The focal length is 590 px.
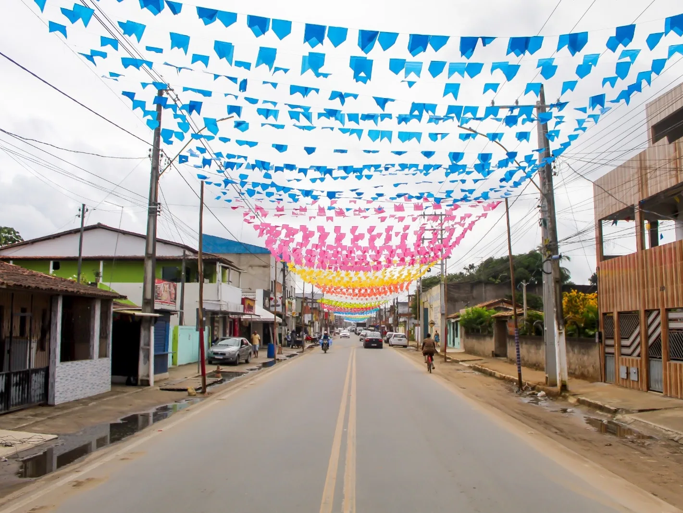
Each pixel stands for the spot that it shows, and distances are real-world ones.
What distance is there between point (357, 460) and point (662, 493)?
3.88 meters

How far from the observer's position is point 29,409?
545 inches

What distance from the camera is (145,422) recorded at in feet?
41.0

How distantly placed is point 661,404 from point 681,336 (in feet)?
6.93

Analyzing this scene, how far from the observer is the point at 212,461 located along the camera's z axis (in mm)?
8211

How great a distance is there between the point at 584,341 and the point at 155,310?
15.3 metres

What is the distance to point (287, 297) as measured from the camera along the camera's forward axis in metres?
79.3

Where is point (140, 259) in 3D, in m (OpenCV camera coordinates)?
(-12.18, 0.19, 35.83)

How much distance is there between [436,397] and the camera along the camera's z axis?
16.5 metres

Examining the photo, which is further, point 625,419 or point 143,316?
point 143,316

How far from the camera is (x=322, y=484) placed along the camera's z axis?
6.96 m

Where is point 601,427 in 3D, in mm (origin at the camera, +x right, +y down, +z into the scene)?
(5564, 3646, 12432)

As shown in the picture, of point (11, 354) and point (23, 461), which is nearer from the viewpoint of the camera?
point (23, 461)

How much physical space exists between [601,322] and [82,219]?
2945 centimetres

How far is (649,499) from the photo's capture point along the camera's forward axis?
6723 millimetres

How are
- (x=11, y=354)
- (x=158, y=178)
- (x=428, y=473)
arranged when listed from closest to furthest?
(x=428, y=473), (x=11, y=354), (x=158, y=178)

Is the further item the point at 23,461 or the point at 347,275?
the point at 347,275

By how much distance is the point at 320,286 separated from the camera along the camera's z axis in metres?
52.2

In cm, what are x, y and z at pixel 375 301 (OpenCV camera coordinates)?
(416, 549, 7230)

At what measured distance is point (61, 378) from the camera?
15.0 m

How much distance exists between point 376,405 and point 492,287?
153 ft

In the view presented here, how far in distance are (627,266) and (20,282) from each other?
16769 millimetres

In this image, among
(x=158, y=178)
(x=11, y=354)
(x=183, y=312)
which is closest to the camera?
(x=11, y=354)
